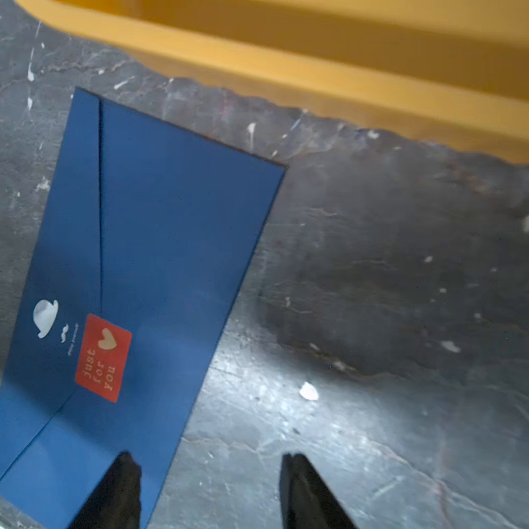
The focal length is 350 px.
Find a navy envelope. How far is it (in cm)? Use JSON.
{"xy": [159, 202], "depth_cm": 16.0}
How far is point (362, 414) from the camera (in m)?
0.141
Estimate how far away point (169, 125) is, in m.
0.154
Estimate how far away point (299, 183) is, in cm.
14.0
